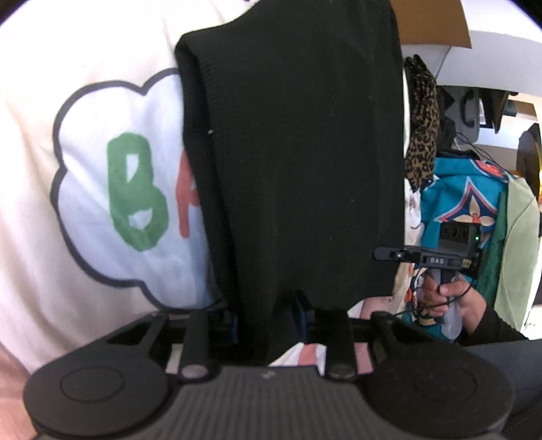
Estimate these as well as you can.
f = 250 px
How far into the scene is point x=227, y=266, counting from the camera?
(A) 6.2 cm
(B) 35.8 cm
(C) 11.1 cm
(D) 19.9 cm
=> C
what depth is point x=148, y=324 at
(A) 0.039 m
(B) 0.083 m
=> B
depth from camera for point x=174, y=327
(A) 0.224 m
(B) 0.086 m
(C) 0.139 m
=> B
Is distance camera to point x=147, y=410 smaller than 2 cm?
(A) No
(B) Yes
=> A
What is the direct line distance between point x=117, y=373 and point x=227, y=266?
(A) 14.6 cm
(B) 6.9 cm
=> B
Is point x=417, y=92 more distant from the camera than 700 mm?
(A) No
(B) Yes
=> A
